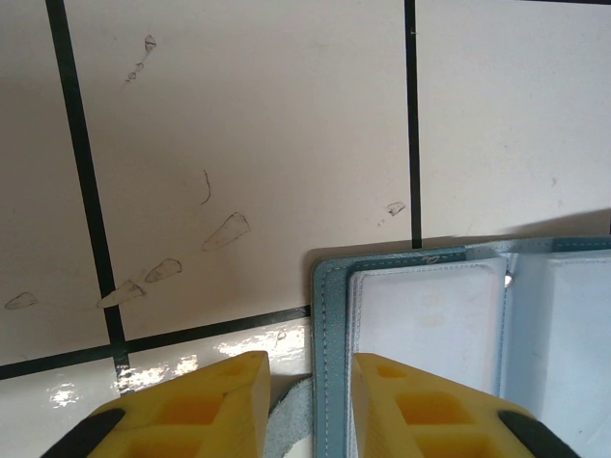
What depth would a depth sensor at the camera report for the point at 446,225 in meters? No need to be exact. 0.14 meters
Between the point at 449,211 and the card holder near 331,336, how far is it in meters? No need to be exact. 0.06 meters
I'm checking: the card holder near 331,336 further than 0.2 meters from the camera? Nope
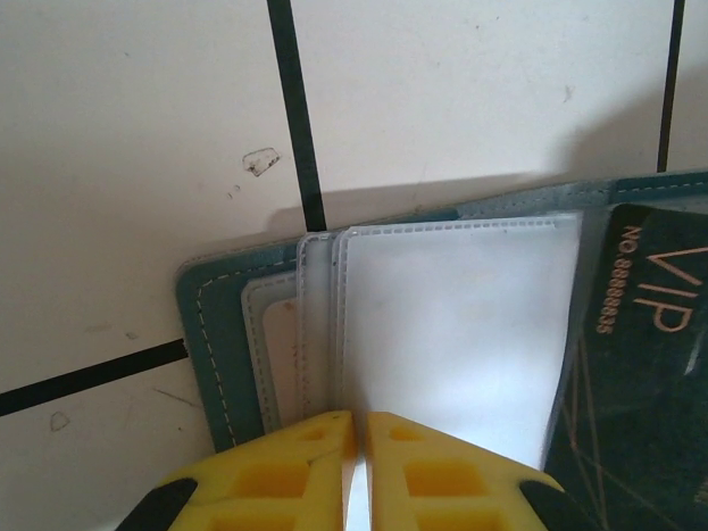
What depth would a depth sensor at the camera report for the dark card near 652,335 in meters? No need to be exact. 0.09 meters
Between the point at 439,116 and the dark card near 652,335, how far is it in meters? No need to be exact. 0.06 meters
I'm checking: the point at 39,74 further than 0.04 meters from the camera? Yep
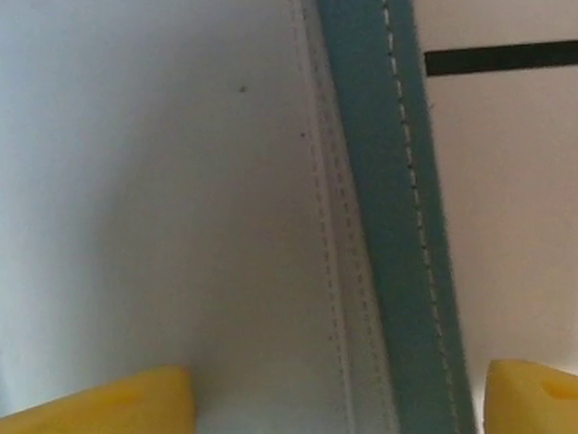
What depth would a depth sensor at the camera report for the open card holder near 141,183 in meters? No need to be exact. 0.09 meters
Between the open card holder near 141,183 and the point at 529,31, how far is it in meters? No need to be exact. 0.06 meters
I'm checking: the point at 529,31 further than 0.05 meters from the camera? Yep
